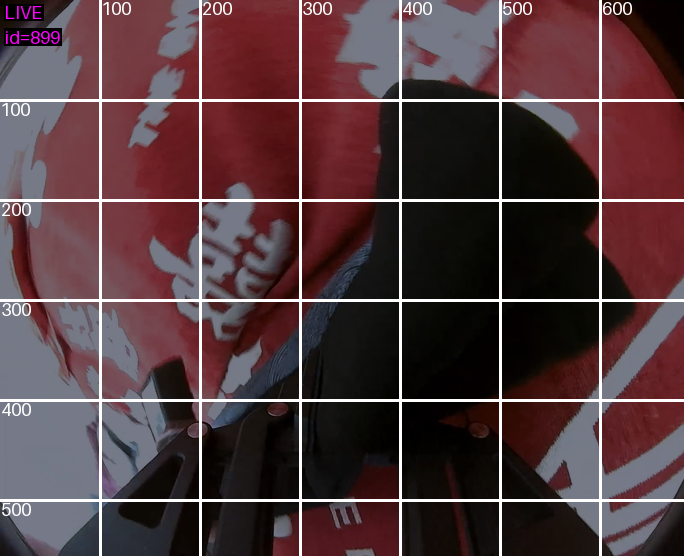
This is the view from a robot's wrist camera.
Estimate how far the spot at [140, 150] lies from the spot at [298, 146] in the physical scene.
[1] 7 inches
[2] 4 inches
1
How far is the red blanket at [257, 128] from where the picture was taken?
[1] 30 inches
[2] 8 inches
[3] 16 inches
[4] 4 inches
2
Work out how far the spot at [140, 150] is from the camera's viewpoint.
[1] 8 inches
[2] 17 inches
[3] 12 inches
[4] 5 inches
1
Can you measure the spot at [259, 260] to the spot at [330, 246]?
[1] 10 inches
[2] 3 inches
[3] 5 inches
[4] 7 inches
2
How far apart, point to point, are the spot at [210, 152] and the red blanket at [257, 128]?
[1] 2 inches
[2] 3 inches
1
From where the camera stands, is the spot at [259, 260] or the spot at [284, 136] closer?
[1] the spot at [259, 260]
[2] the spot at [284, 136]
2
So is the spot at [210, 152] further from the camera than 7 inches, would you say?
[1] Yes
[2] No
1
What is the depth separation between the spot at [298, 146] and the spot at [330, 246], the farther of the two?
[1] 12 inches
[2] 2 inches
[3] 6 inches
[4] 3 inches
2
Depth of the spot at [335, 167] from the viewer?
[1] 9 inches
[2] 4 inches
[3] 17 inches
1
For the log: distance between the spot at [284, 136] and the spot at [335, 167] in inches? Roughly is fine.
2 inches.
